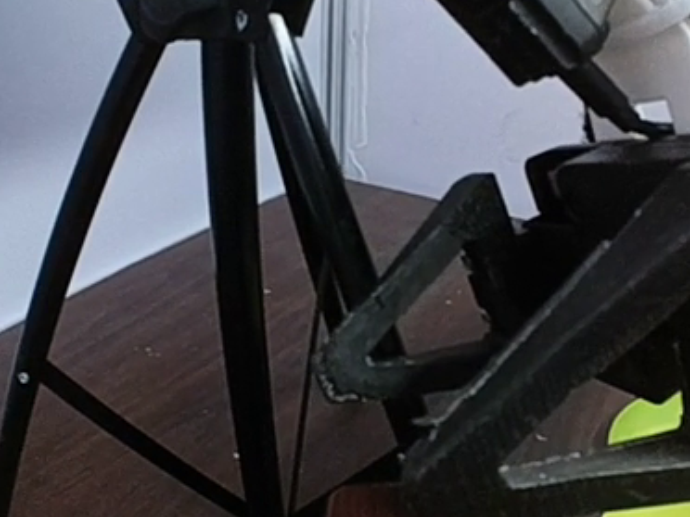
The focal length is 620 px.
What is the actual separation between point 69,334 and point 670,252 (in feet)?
1.75

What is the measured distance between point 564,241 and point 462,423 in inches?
3.76

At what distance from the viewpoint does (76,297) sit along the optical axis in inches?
23.01

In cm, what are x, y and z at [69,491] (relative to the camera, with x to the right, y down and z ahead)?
(-17.9, 14.7, 35.6)

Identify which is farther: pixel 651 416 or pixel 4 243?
pixel 4 243

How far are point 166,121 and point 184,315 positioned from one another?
0.24 m

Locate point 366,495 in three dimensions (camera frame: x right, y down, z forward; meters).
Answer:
(0.003, 0.044, 0.111)

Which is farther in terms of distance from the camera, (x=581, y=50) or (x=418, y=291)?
(x=418, y=291)

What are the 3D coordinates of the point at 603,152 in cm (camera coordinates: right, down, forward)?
(6.4, -2.7, 14.5)

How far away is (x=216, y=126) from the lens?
8.40 inches

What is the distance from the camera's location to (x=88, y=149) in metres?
0.21

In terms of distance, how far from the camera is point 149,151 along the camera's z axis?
65.6cm

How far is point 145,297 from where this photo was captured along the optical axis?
1.929ft

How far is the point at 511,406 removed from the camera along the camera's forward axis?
0.314 feet

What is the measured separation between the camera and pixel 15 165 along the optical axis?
0.53 metres

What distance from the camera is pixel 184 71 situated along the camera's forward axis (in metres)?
0.67

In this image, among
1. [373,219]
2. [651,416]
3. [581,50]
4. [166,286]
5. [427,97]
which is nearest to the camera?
[581,50]

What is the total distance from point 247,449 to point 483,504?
19.8 cm

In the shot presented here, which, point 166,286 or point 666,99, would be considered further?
point 166,286

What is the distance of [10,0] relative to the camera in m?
0.47

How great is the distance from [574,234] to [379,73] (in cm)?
77.1

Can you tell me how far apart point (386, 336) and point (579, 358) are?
94 mm

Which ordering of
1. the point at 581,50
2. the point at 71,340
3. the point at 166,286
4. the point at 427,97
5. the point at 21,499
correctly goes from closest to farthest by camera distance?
1. the point at 581,50
2. the point at 21,499
3. the point at 71,340
4. the point at 166,286
5. the point at 427,97
